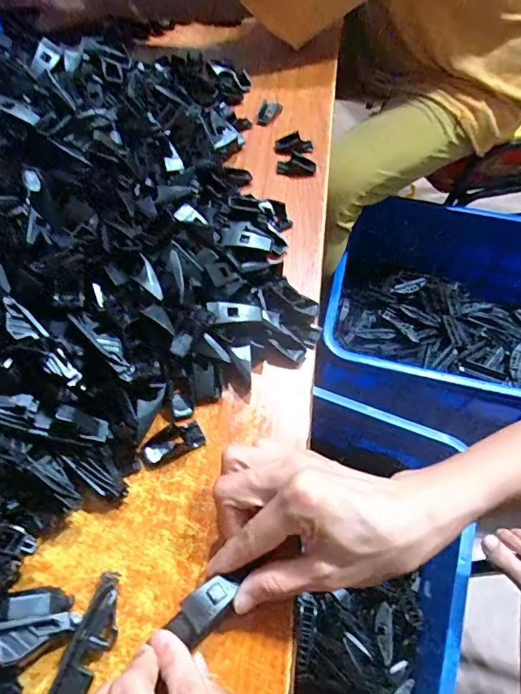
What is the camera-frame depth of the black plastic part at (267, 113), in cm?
53.6
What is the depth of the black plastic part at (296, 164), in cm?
48.0
